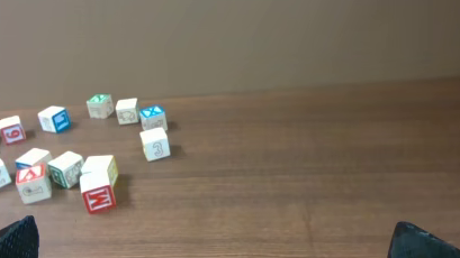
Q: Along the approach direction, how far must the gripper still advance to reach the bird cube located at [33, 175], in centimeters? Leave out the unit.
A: 26.6
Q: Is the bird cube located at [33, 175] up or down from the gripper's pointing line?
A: down
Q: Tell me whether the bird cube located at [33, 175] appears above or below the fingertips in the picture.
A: above
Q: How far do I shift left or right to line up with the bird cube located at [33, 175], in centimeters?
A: 20.5 left
